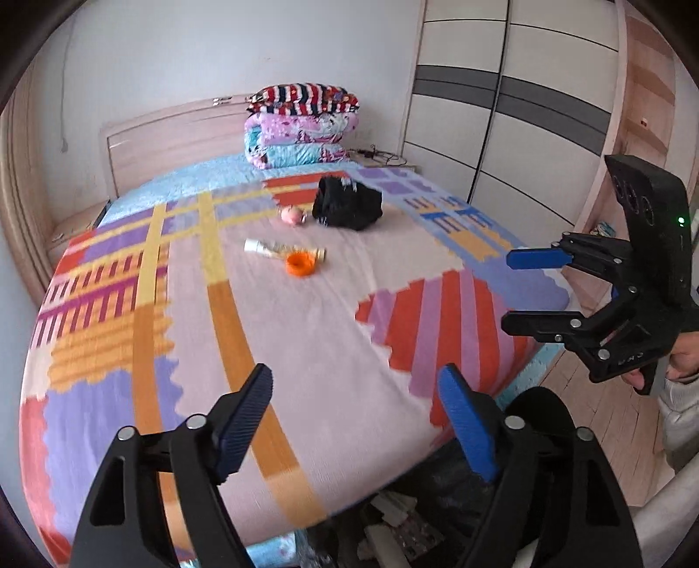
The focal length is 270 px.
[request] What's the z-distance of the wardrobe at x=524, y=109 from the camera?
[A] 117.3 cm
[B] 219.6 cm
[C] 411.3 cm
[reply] [A] 117.3 cm
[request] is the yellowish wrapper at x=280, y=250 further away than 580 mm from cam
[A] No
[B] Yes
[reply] [A] No
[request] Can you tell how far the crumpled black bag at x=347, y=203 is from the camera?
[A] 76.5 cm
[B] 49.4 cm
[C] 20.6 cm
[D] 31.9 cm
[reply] [D] 31.9 cm
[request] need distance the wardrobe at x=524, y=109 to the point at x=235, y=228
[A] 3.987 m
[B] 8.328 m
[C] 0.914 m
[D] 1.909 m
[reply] [D] 1.909 m
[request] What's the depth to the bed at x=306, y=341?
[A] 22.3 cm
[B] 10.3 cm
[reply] [A] 22.3 cm
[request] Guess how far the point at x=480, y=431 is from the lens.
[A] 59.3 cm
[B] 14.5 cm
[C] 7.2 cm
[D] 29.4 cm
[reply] [C] 7.2 cm
